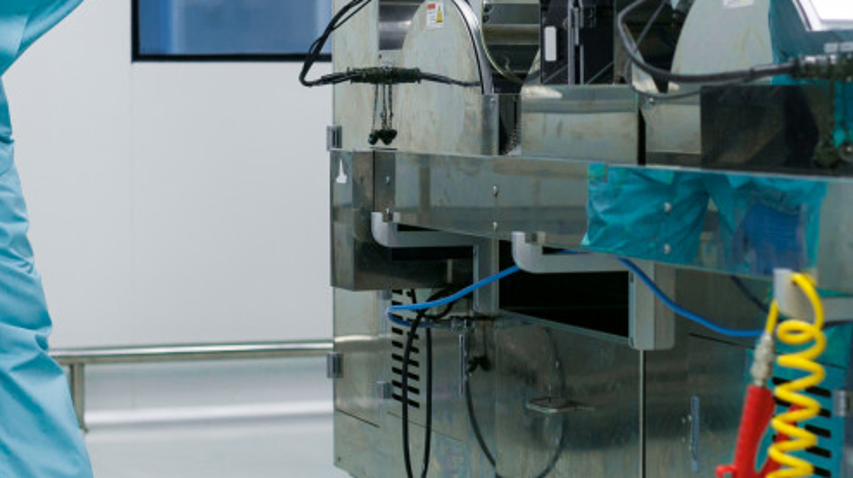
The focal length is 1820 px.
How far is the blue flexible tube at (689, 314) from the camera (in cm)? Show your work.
Edge pixels: (617, 260), (763, 334)
Physical size ≈ 19.2 cm
Size in the image = √((763 - 617)² + (334 - 260)²) = 164 px
Distance from the camera = focal length · physical size / size in the image = 1820 · 19.2 / 164 = 213.1 cm
